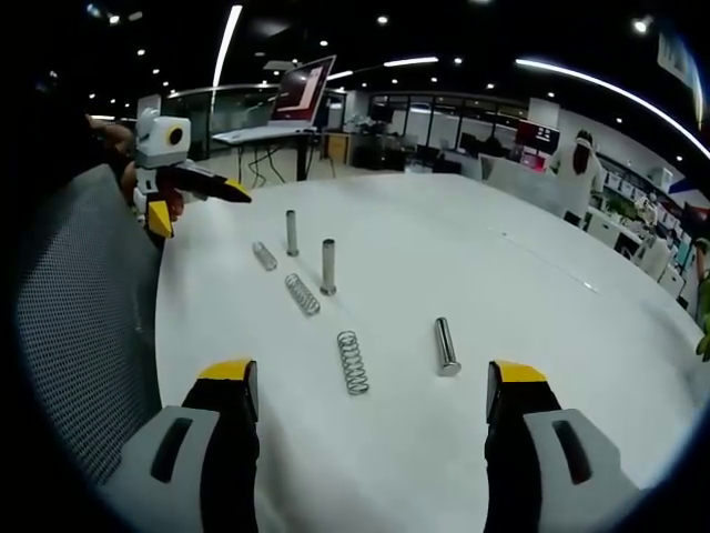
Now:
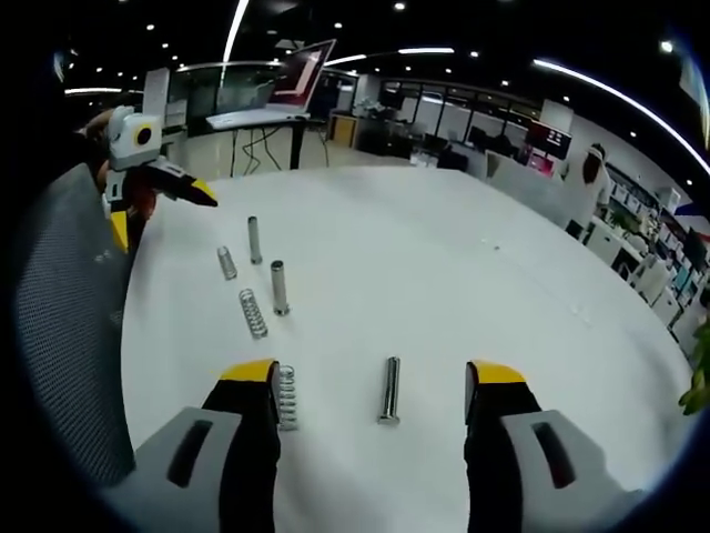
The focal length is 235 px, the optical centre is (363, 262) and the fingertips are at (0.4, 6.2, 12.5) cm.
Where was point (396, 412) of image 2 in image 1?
[456, 360]
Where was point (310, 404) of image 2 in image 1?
[375, 365]
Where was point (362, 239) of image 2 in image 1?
[385, 231]
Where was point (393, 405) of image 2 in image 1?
[452, 355]
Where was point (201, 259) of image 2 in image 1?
[235, 255]
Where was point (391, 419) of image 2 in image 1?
[453, 365]
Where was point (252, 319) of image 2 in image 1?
[302, 300]
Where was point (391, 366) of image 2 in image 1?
[441, 325]
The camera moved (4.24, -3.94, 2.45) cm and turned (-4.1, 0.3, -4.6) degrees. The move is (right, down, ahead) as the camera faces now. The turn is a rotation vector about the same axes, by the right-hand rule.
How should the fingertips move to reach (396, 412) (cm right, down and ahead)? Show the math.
In image 1: (456, 360)
Lens distortion: too large to triangulate
Estimated depth ≈ 15.1 cm
Right of the camera ≈ 2.5 cm
Down from the camera ≈ 11.4 cm
From the fingertips = (right, down, depth) − fingertips = (2.5, 11.4, 15.1) − (0.4, 6.2, 12.5) = (2.1, 5.2, 2.6) cm
Would closing now pinch that exact spot? no
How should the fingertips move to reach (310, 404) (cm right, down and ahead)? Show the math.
In image 1: (375, 365)
Lens distortion: too large to triangulate
Estimated depth ≈ 15.2 cm
Right of the camera ≈ -4.1 cm
Down from the camera ≈ 10.8 cm
From the fingertips = (right, down, depth) − fingertips = (-4.1, 10.8, 15.2) − (0.4, 6.2, 12.5) = (-4.5, 4.6, 2.7) cm
Would closing now pinch that exact spot? no
